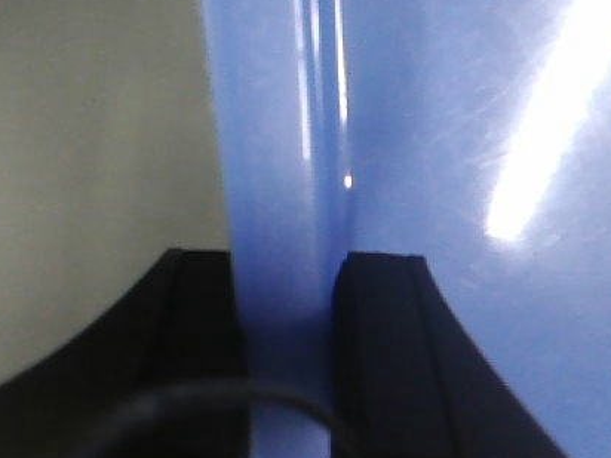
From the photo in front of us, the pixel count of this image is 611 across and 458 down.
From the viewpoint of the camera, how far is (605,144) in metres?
0.15

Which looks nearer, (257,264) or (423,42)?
(257,264)

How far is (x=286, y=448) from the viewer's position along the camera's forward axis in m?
0.11

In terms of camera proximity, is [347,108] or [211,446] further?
[347,108]

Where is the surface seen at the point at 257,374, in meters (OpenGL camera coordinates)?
(-0.006, -0.019, -0.100)

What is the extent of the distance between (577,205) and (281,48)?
0.283ft

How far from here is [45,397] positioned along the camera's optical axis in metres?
0.07

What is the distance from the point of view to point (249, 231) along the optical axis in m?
0.10

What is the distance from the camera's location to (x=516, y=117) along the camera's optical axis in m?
0.15

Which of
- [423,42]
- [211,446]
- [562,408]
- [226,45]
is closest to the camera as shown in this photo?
[211,446]

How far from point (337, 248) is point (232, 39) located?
40 millimetres

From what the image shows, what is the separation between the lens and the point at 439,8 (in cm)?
13.7

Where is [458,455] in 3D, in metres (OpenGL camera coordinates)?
(0.014, -0.021, -0.071)

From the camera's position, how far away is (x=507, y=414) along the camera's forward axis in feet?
0.26

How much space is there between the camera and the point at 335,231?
0.12 m

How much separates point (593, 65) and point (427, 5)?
0.115ft

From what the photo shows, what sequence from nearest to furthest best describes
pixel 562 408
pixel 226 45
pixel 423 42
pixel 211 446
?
1. pixel 211 446
2. pixel 226 45
3. pixel 423 42
4. pixel 562 408

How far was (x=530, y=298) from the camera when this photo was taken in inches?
6.40

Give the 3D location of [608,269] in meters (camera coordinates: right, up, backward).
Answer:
(0.064, -0.008, -0.159)

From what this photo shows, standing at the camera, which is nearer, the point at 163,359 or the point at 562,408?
the point at 163,359

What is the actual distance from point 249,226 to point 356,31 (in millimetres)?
58

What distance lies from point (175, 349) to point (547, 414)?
111 mm
